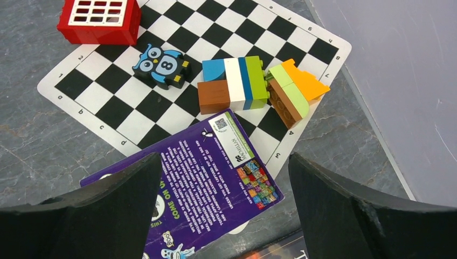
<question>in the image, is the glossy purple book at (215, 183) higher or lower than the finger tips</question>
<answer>Lower</answer>
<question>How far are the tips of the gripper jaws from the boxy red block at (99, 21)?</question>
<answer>Roughly 29.3 centimetres</answer>
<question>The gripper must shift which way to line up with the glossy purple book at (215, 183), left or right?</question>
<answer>Left</answer>
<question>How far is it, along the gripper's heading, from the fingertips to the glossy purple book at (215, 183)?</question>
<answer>Roughly 3.9 centimetres</answer>
